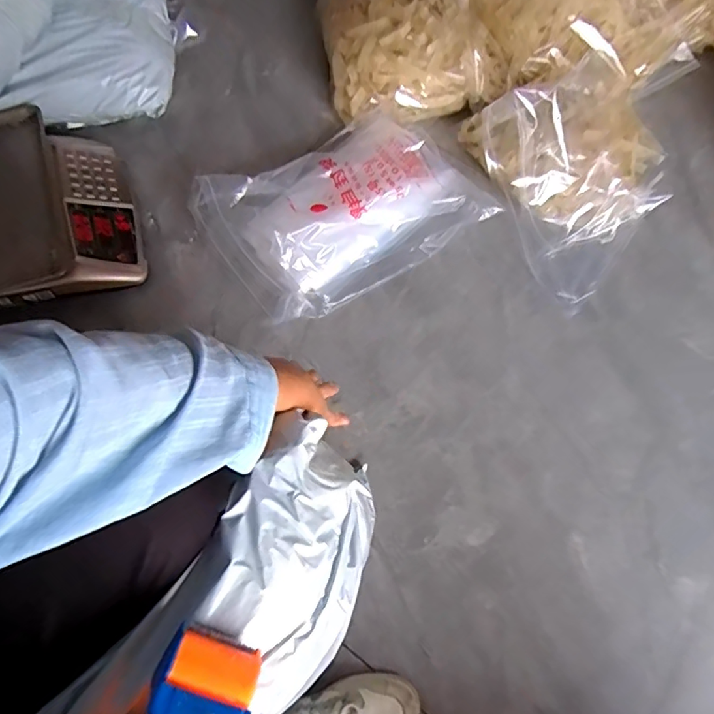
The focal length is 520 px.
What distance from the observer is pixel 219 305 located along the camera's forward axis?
0.850 m

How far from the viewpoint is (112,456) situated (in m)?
0.303

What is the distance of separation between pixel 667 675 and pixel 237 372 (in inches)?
28.97

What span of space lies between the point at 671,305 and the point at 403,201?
0.491 meters

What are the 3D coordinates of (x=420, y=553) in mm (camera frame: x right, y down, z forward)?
(90, 277, 728)

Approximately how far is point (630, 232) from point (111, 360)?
0.895 metres

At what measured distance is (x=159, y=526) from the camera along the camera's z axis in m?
0.341

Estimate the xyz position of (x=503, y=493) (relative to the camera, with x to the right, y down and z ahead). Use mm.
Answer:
(217, 201, 767)

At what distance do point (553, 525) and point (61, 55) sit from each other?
1058 mm

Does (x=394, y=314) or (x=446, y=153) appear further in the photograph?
(x=446, y=153)

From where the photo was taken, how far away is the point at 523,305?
871 millimetres

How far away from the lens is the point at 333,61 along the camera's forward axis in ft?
3.068

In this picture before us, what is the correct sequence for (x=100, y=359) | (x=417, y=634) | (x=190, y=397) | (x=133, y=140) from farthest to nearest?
(x=133, y=140) → (x=417, y=634) → (x=190, y=397) → (x=100, y=359)

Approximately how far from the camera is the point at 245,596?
36.7 cm

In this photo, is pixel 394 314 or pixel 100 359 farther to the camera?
pixel 394 314

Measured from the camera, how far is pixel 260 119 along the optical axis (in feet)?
3.167

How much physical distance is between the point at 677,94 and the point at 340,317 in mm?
815

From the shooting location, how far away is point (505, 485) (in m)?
0.769

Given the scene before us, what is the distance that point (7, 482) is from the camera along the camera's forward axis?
0.239 metres

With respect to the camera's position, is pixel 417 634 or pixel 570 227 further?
pixel 570 227

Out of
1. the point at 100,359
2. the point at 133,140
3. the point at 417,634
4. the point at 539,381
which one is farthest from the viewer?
the point at 133,140

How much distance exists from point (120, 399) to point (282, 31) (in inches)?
39.20

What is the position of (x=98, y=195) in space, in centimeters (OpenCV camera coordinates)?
(-42.0, -26.3, 84.3)
